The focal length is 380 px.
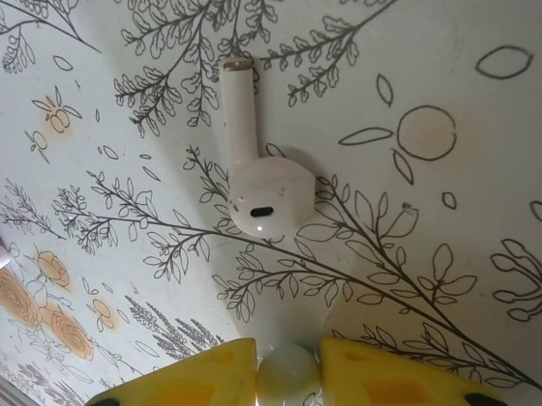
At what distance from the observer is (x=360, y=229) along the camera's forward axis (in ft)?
0.236

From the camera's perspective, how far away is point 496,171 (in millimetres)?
56

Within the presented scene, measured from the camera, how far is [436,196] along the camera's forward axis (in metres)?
0.062

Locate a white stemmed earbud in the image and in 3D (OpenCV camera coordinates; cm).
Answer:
[258,178], at (-0.2, -0.4, 6.7)

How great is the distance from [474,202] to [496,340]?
28mm

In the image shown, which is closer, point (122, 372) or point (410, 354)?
point (410, 354)

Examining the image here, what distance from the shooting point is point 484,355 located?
69 millimetres

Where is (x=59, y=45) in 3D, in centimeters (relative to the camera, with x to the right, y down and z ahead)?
(-5.1, -3.8, 9.3)

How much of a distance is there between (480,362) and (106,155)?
99mm

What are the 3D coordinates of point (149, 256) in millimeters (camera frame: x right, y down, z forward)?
(-35, 16, 111)

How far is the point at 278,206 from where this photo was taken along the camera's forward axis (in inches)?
2.62

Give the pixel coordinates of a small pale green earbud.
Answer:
(287, 386)

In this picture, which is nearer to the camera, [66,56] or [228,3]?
[228,3]

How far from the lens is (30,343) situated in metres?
0.202

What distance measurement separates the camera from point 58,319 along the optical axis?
168mm

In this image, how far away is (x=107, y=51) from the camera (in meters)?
0.086

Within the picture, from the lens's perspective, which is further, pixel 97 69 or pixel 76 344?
pixel 76 344

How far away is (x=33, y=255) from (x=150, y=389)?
112 millimetres
